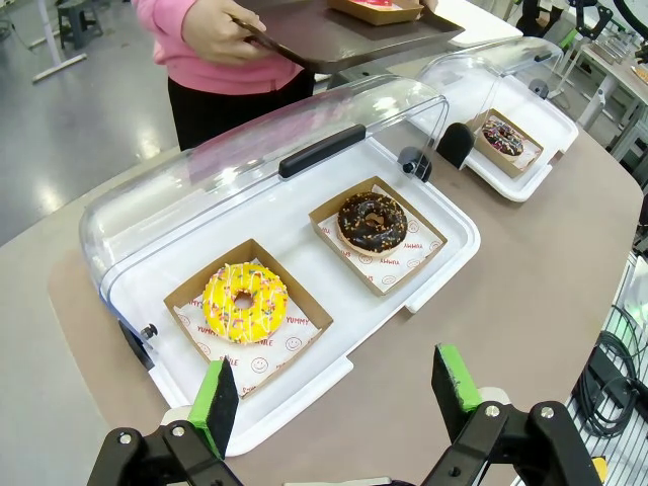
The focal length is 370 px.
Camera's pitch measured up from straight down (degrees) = 33
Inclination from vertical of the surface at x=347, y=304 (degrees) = 88
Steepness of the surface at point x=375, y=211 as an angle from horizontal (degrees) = 6
